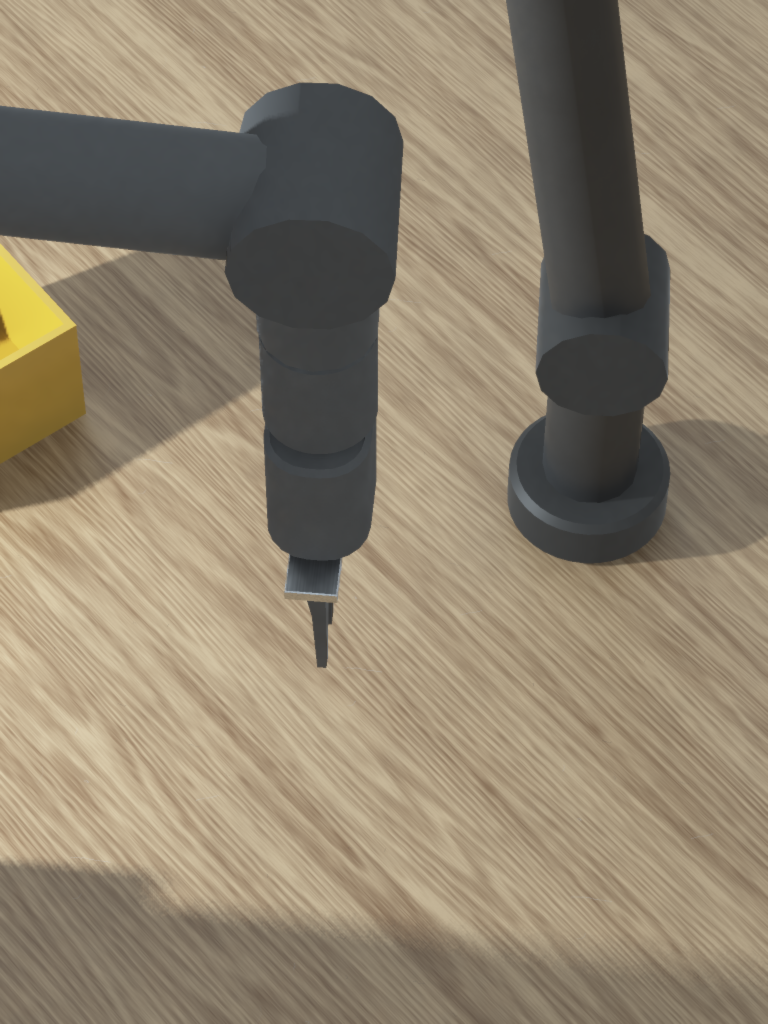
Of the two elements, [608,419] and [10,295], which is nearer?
[608,419]

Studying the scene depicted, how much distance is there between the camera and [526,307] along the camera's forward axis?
1.910 metres

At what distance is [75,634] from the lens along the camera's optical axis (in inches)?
69.77

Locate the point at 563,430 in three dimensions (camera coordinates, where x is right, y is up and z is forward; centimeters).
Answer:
(9.6, 4.4, 174.2)

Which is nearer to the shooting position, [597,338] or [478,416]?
[597,338]

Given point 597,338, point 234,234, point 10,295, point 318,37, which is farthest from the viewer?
point 318,37

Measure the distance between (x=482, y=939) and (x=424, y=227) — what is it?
0.481 metres

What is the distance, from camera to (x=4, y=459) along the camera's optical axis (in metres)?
1.840

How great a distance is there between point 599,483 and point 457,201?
0.266 meters

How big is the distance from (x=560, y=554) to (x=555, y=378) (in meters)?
0.148

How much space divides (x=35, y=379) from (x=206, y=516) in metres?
0.122

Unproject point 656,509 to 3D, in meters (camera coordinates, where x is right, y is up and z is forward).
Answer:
(0.149, 0.001, 1.787)

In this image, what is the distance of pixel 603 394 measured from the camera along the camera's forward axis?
1.688 meters

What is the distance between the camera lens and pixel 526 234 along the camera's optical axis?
6.376 ft

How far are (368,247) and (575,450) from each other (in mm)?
579

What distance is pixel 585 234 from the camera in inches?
63.18

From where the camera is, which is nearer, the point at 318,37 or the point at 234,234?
the point at 234,234

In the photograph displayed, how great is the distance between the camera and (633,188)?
1.601 metres

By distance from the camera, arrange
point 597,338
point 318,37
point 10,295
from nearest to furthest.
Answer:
point 597,338 → point 10,295 → point 318,37

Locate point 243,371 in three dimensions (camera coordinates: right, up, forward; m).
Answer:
(-0.081, 0.081, 1.881)

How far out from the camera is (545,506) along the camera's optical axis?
1781 mm

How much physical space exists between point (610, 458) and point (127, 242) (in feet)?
1.942

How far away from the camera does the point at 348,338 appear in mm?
1251
